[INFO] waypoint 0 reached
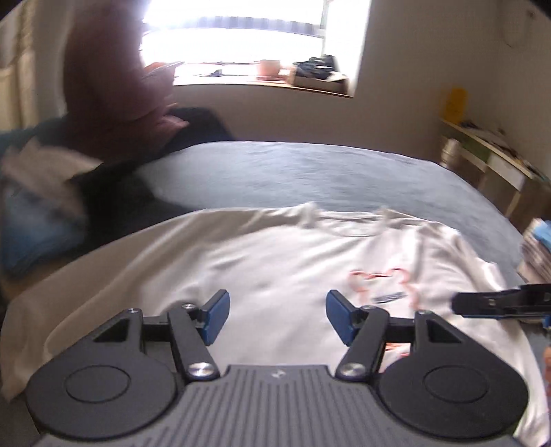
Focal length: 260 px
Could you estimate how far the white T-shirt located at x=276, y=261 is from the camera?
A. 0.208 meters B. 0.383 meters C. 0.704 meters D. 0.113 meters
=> B
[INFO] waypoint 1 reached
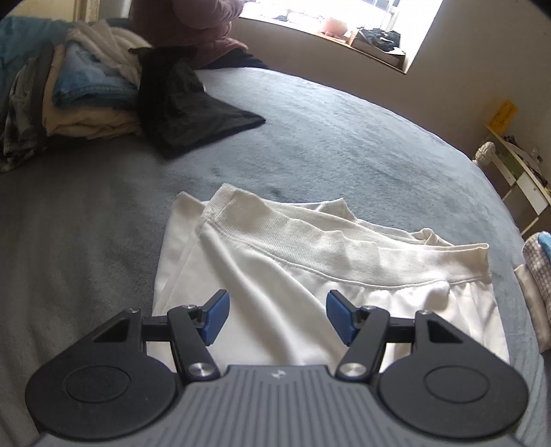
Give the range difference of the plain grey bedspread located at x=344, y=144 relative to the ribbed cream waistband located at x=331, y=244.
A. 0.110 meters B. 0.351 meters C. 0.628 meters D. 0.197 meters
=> D
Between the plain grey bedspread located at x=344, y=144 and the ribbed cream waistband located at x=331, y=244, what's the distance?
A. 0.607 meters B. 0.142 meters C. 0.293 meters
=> C
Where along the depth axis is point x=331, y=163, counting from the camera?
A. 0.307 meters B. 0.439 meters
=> B
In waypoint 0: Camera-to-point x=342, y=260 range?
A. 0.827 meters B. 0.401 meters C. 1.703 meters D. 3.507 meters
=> B
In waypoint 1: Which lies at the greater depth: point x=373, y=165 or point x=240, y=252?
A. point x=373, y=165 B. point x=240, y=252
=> A
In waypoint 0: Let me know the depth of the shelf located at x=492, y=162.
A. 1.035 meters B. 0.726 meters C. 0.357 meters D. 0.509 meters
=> A
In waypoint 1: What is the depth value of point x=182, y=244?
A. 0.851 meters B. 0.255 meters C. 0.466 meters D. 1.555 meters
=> B
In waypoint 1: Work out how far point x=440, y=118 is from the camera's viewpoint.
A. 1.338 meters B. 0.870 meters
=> A
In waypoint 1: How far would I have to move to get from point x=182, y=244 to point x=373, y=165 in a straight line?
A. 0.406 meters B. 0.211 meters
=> A
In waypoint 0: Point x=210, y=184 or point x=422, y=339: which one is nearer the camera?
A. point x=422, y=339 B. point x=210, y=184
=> A
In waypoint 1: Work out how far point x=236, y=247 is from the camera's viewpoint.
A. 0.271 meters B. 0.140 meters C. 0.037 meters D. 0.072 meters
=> A
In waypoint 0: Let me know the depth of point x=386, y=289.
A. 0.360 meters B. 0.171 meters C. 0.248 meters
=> A
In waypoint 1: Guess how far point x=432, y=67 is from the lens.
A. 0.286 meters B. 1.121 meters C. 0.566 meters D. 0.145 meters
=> B
